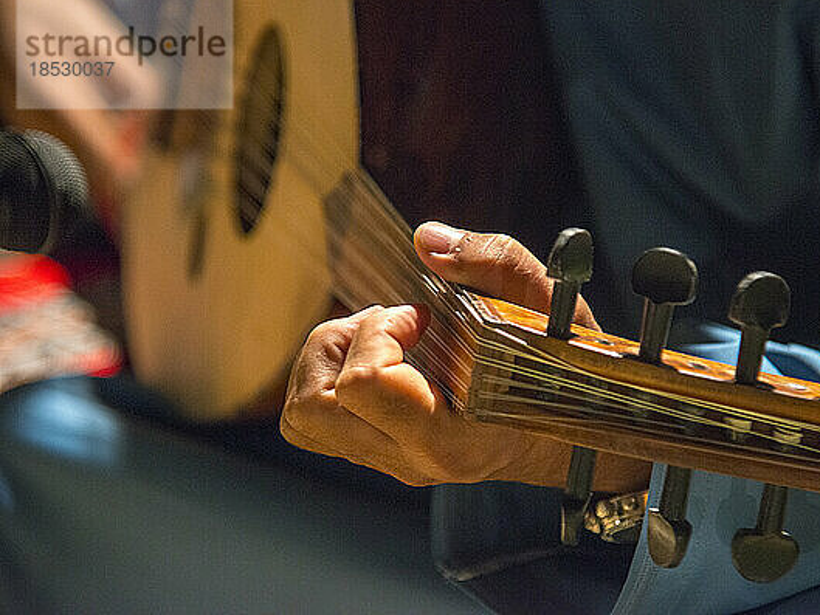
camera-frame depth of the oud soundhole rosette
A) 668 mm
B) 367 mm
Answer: A)
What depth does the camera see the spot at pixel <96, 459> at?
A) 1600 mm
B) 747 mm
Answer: B)
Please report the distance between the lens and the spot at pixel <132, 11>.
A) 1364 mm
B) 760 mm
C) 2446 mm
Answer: B)
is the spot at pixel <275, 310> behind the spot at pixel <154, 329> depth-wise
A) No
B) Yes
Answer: A)
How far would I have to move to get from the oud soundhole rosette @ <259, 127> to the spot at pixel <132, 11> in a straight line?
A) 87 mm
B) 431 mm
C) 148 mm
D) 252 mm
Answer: C)
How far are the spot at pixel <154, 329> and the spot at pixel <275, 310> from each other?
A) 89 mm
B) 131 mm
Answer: B)
